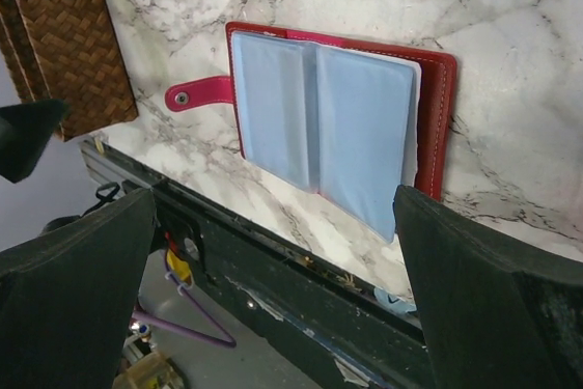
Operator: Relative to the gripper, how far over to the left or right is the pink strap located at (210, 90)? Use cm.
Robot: left: 5.1
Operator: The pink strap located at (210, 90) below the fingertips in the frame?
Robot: no
